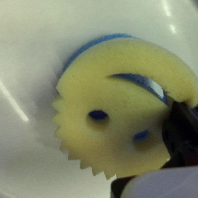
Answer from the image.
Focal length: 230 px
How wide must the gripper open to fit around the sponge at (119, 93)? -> It's about 7.4 cm across.
